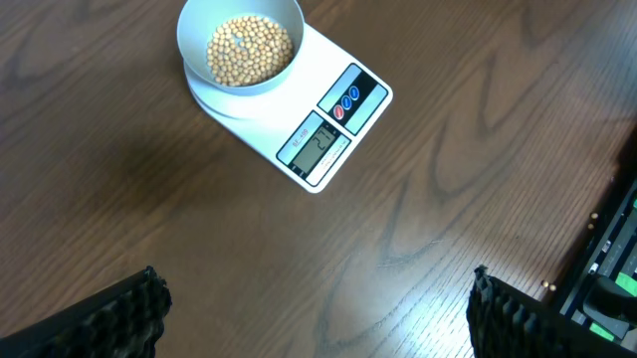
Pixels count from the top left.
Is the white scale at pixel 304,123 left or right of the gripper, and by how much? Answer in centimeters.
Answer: 1.8 centimeters left or so.
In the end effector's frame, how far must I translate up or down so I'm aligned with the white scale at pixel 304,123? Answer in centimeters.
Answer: Go 3.0 centimeters down.
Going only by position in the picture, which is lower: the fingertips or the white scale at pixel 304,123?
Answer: In the picture, the fingertips appear lower than the white scale at pixel 304,123.
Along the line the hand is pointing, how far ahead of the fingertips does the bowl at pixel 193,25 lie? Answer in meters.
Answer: 0.279 meters from the fingertips.
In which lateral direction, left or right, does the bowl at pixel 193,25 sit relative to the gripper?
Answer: It's left for the bowl at pixel 193,25.
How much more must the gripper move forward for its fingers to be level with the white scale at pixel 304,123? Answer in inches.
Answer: I'd say 10.8 inches.
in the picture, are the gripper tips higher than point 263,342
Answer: Yes.
